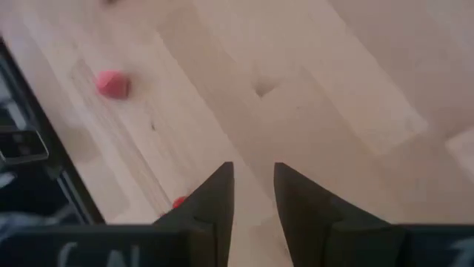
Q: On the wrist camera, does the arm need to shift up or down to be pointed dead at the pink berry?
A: Up.
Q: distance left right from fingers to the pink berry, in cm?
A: Left: 14.0 cm.
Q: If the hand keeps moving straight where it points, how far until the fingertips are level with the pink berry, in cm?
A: ~15.5 cm.
